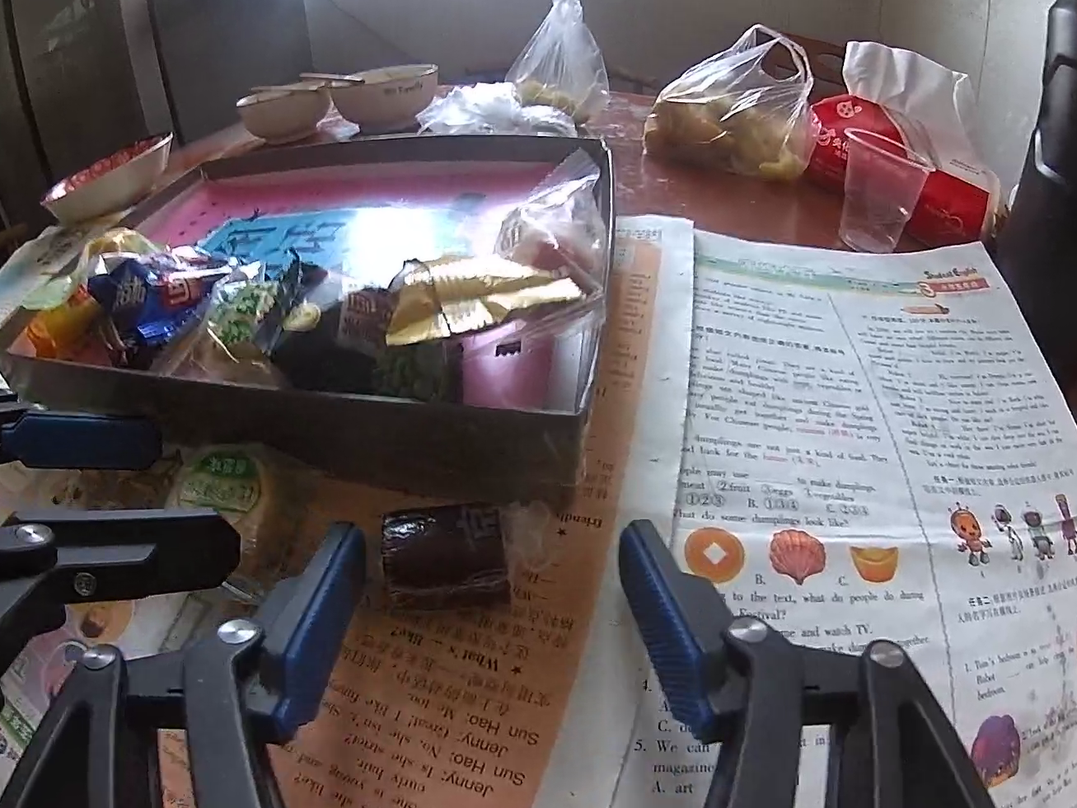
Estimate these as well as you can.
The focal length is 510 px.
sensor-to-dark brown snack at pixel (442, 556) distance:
0.109 meters
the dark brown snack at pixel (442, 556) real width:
0.028 meters
